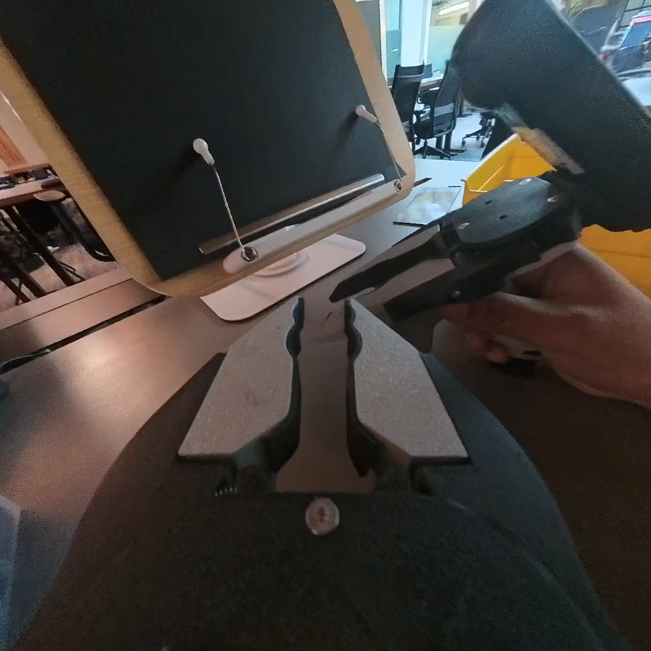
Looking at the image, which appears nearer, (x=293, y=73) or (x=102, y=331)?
(x=293, y=73)

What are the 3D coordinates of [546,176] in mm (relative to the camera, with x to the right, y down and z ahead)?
(119, -80, 147)

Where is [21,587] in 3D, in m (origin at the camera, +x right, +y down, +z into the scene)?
(-0.163, 0.140, 0.147)

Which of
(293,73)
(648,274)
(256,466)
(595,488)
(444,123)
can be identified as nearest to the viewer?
(256,466)

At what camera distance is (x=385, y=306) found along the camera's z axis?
0.507 feet

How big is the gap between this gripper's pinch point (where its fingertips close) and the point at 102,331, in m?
0.313

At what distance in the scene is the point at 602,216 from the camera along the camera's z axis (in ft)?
0.402

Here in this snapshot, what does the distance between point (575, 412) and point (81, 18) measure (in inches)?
16.21

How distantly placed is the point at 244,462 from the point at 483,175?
1.156 feet

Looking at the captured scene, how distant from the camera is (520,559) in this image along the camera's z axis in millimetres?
46

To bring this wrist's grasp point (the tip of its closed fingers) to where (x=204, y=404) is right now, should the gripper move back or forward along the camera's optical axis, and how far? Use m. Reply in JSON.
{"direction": "back", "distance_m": 0.077}

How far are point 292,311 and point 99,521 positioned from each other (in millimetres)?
84

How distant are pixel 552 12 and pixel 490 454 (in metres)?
0.146

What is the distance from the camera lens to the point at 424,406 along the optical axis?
0.249 ft

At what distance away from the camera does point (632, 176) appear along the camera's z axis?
11.3 centimetres

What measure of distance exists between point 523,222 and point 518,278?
0.053m

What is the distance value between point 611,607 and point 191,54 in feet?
1.338

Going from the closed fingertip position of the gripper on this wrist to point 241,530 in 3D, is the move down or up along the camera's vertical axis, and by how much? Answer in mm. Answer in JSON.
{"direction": "down", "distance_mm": 50}

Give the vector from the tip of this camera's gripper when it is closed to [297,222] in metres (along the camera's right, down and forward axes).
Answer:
(-0.025, -0.081, 0.100)

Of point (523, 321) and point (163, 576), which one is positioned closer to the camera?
point (163, 576)

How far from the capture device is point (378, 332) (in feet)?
0.344

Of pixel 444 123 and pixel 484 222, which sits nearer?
pixel 484 222

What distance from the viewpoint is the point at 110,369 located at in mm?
270

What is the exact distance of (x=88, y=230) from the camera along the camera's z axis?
4.606 feet

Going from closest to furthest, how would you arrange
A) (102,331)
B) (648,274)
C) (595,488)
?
(595,488)
(648,274)
(102,331)

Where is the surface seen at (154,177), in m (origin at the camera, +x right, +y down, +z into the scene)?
(-0.122, -0.106, 0.195)

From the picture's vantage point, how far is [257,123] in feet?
0.770
